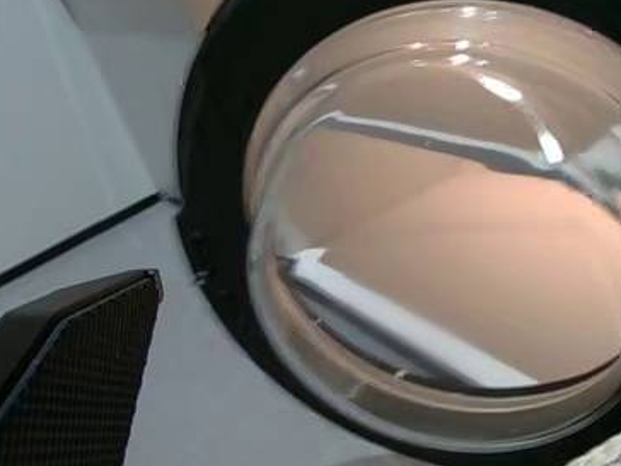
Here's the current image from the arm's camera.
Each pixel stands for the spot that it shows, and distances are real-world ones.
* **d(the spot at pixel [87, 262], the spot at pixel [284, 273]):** 141 centimetres
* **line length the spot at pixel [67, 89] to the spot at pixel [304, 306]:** 147 centimetres
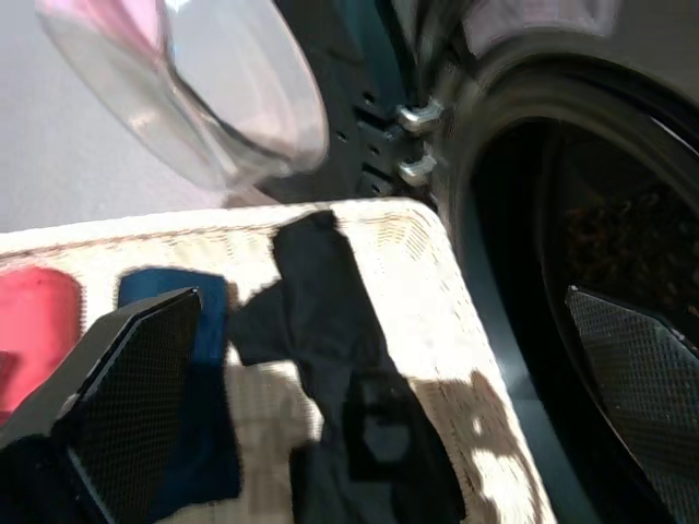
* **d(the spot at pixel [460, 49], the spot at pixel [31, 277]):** 40 centimetres
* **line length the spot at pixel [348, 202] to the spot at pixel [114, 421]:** 36 centimetres
